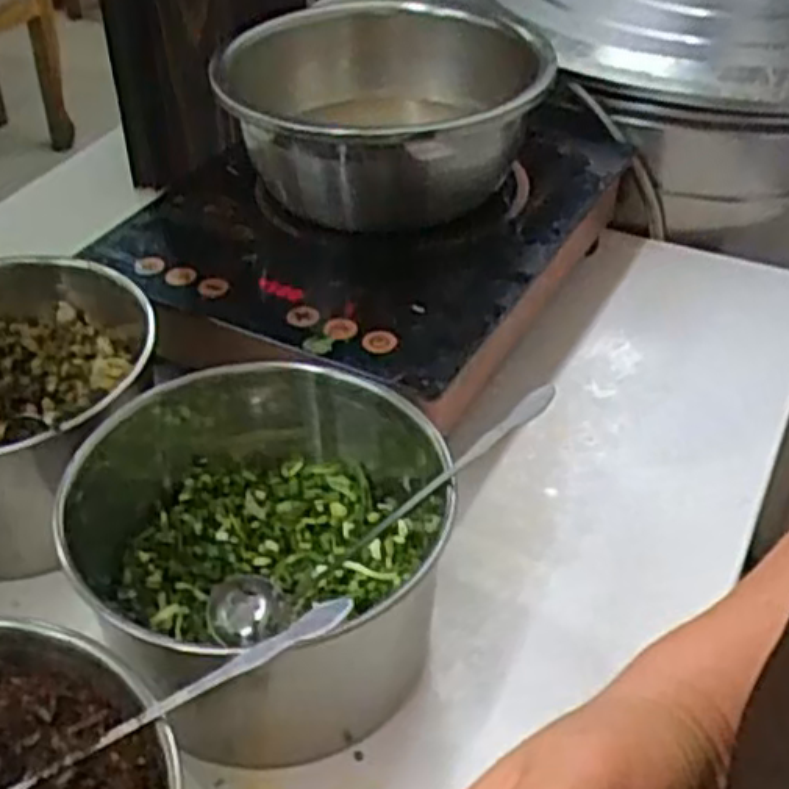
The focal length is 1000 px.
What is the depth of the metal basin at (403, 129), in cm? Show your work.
Edges: (209, 75), (556, 75)
Real size ≈ 29.3 cm
Apparent size = 556 - 209 = 347 px
Distance from the camera = focal length · real size / apparent size = 1000 · 29.3 / 347 = 84.4 cm
